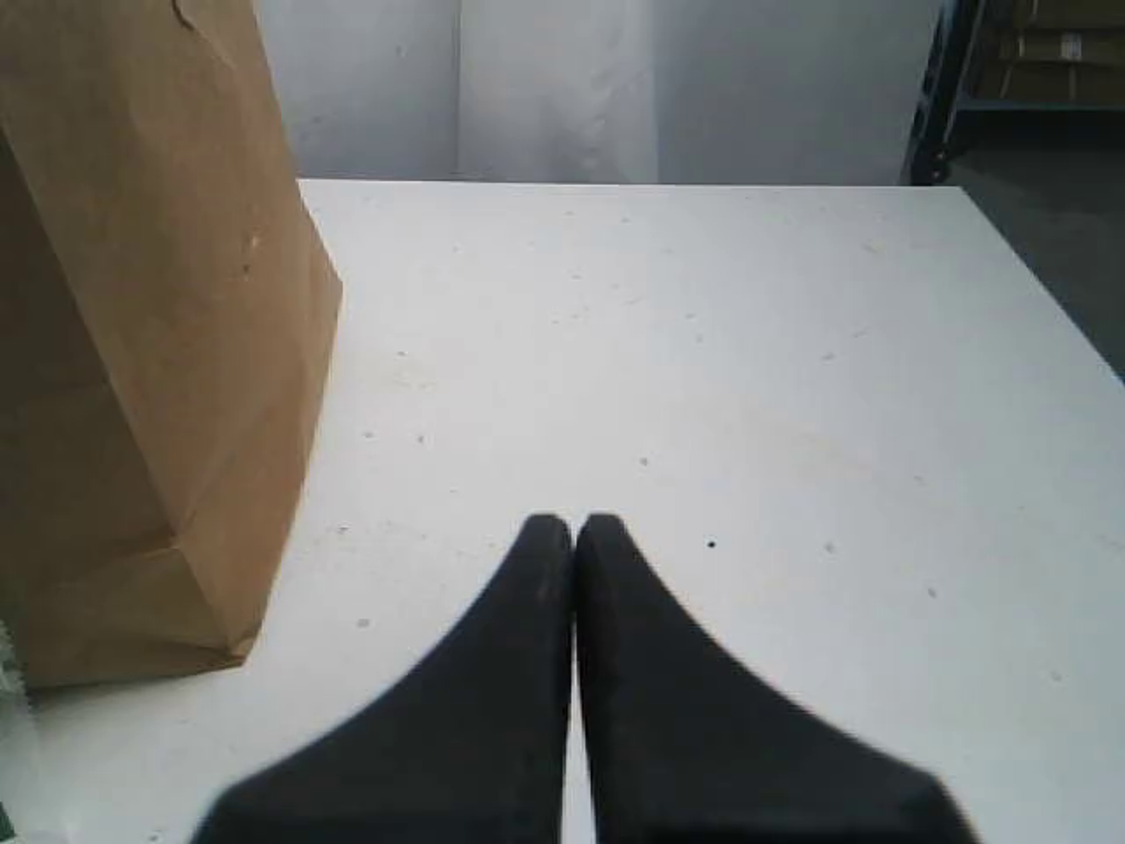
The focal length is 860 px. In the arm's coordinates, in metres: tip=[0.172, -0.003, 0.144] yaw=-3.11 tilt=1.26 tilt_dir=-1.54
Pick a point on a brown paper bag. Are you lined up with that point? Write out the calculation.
Brown paper bag: pixel (143, 336)
Going straight down, the gripper lands: below the picture
Offset right in the picture ~ -0.120 m
Offset up in the picture ~ 0.135 m
Picture right, in the arm's axes = (cos(yaw), sin(yaw)) = (cos(-3.11), sin(-3.11)) = (-1.000, -0.032)
Picture up, in the arm's axes = (-sin(yaw), cos(yaw)) = (0.032, -1.000)
Move = offset right * picture right + offset up * picture up = -0.120 * (-1.000, -0.032) + 0.135 * (0.032, -1.000) = (0.124, -0.131) m
Goal = tip + move = (0.172, -0.003) + (0.124, -0.131) = (0.296, -0.134) m
Distance to move = sqrt(0.124**2 + (-0.131)**2) = 0.180 m
Lined up (within 0.02 m)? 0.180 >= 0.02, so no
